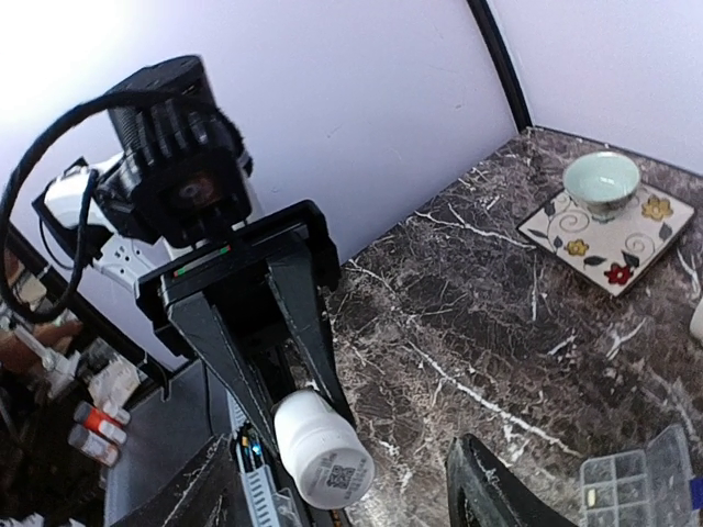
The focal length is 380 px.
> What's the camera's distance to the spot at (85, 282) (centimeters)? A rough figure will do.
62
> What's the camera's distance to the patterned tile @ (648, 225) (centimeters)? A rough figure will do.
40
> What's the camera's distance to the spot at (257, 175) (centimeters)? A rough figure will do.
65
> What's the camera's distance to the spot at (264, 231) (centimeters)? A rough figure will do.
18
> What's the camera's distance to the spot at (582, 224) (centimeters)? A rough figure will do.
47
> What's the camera's distance to the spot at (220, 211) (centimeters)? A rough figure will do.
13
